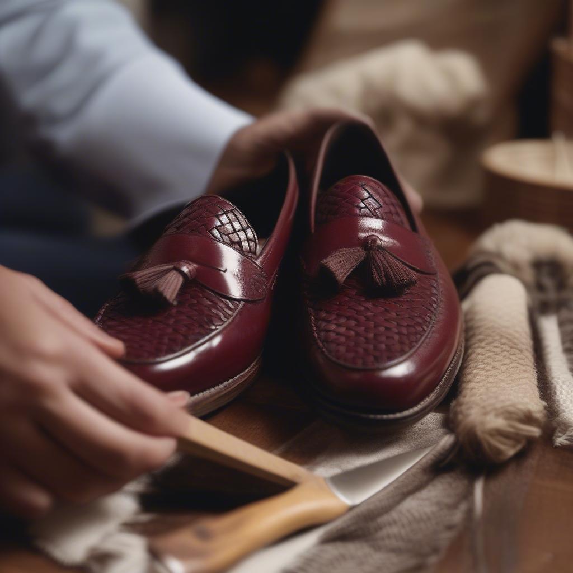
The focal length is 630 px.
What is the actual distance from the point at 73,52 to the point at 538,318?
29.4 inches

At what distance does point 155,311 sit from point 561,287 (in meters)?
0.48

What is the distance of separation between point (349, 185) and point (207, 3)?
2040 mm

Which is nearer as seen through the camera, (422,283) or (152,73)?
(422,283)

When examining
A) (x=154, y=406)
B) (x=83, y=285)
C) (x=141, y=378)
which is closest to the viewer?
(x=154, y=406)

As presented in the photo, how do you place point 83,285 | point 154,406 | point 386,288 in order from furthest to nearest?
point 83,285 > point 386,288 > point 154,406

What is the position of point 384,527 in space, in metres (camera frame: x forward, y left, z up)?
(0.37, -0.06, -0.14)

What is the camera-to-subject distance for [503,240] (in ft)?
2.42

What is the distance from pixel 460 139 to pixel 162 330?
120cm

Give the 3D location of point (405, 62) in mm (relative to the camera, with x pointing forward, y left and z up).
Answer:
(1410, -269, 503)

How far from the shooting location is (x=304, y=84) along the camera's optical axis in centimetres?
156

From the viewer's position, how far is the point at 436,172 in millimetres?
1448

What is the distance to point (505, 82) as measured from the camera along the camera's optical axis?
4.66ft

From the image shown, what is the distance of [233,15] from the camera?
2.42 metres

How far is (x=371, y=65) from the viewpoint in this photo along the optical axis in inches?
56.9

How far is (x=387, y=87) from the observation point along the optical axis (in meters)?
1.41

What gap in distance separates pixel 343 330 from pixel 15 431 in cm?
23

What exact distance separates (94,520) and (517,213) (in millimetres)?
868

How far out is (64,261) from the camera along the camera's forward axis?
804mm

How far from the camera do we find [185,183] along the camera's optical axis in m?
0.90

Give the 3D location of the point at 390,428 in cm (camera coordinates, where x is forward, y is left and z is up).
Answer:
(44, -7, -10)

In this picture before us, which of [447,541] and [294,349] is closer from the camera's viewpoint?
[447,541]

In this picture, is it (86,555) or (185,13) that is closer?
(86,555)
